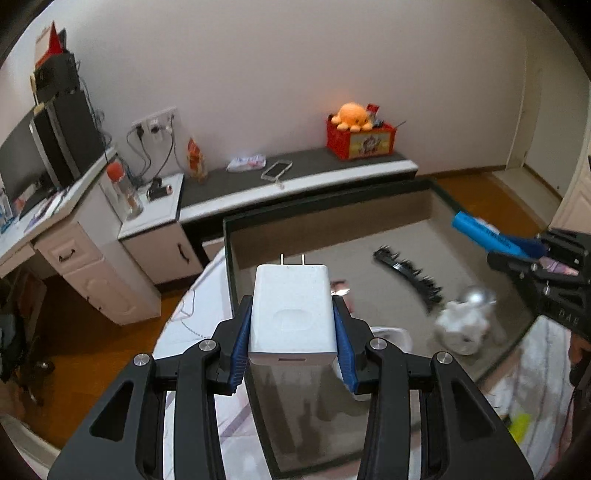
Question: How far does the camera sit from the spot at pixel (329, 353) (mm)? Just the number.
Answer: 87

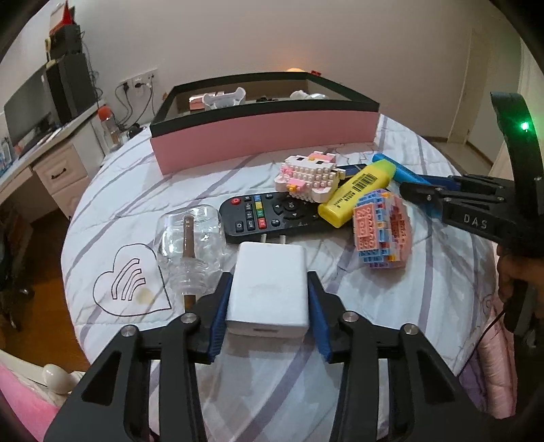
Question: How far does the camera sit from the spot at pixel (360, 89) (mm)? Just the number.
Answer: 1331

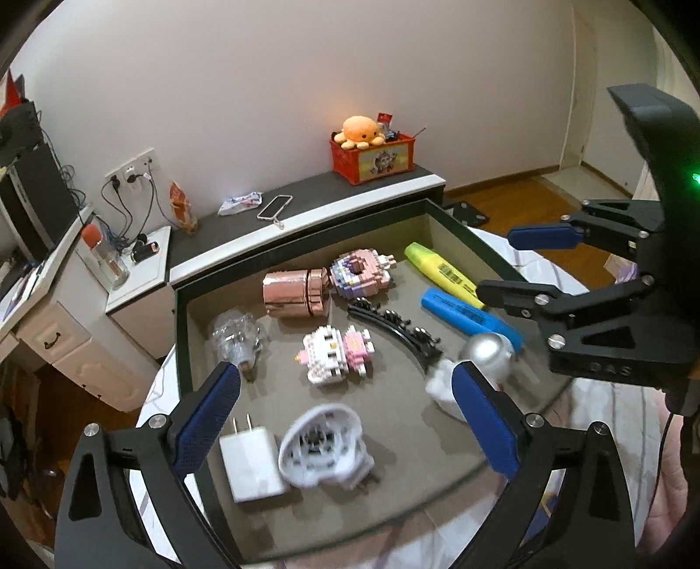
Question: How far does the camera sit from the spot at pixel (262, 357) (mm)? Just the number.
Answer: 229

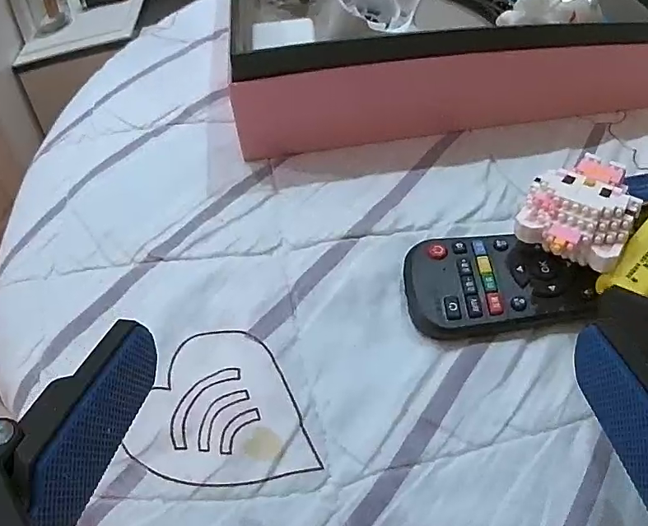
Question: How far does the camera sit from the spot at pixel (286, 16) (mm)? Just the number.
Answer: 338

